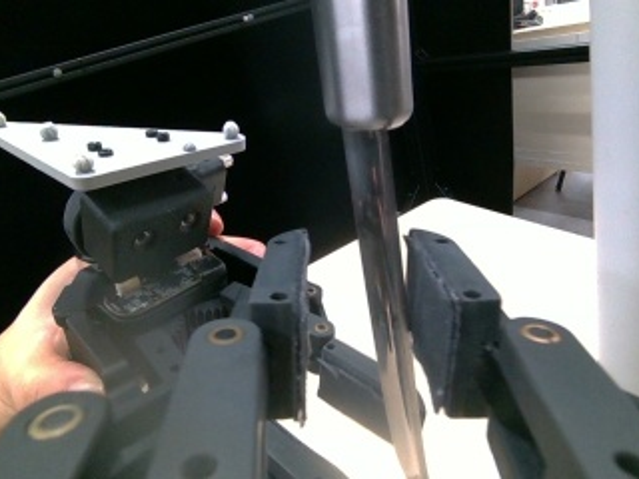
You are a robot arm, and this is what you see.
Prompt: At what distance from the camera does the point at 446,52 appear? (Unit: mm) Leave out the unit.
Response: 1324

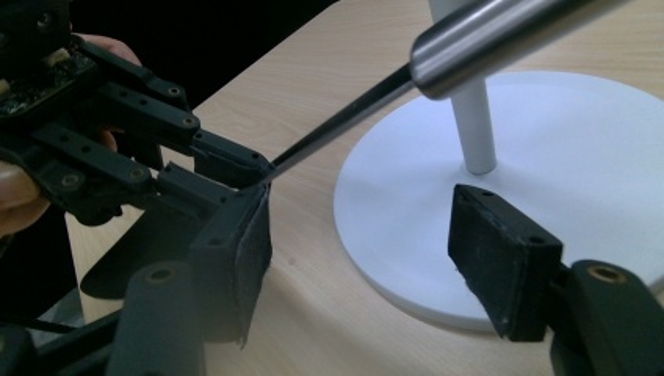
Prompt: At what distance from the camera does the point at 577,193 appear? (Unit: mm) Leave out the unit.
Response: 182

